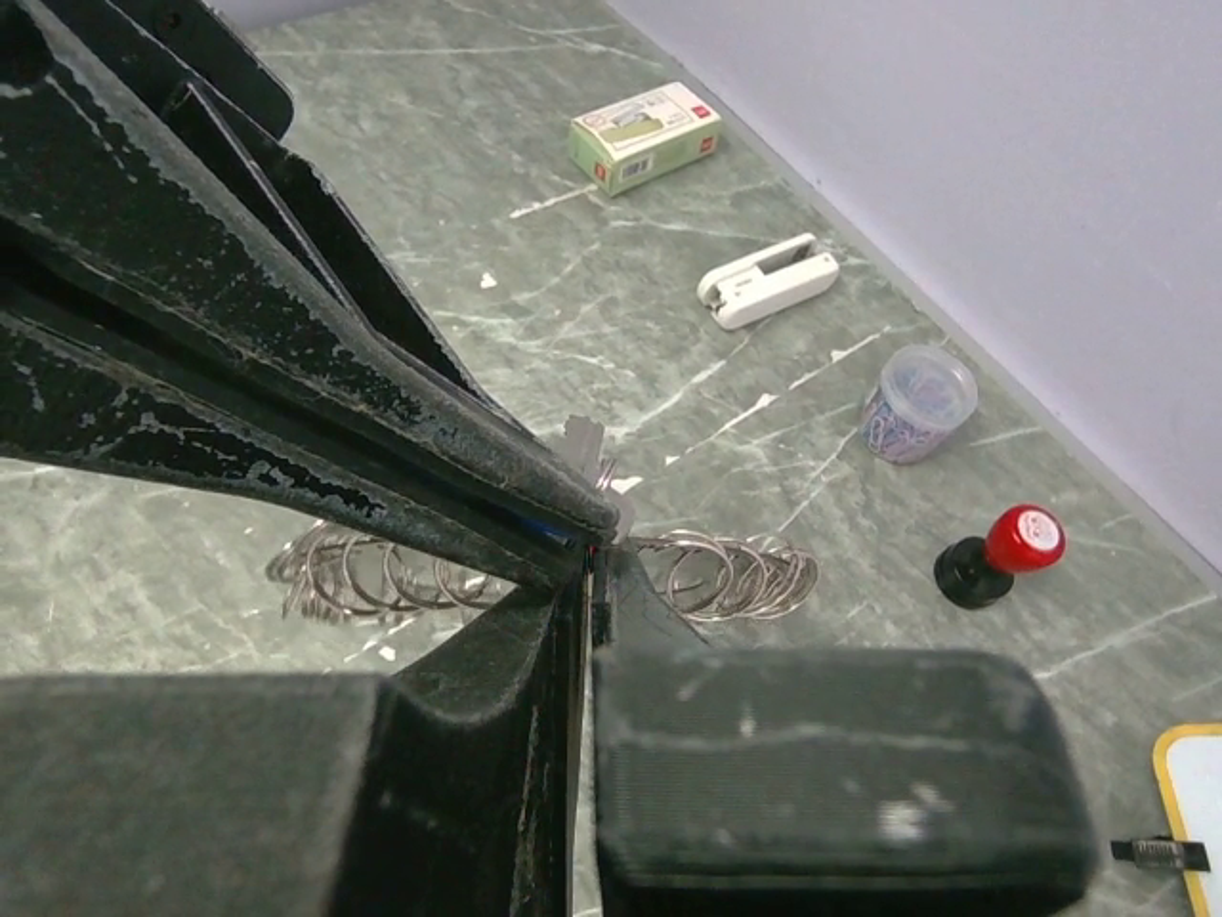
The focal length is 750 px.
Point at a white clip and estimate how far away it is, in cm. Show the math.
Location: (745, 291)
Endpoints: (706, 307), (830, 255)
Apparent size = √((830 − 706)² + (307 − 255)²) = 134 px
Actual size ≈ 10.0 cm
Distance from the camera = focal length × actual size / apparent size = 750 × 10.0 / 134 = 56.0 cm
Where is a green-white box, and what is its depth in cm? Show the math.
Location: (655, 132)
Endpoints: (578, 164), (712, 107)
Apparent size = √((712 − 578)² + (164 − 107)²) = 146 px
Actual size ≈ 11.9 cm
Distance from the camera = focal length × actual size / apparent size = 750 × 11.9 / 146 = 61.1 cm
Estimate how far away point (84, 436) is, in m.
0.069
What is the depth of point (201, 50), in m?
0.102
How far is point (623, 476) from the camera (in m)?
0.463
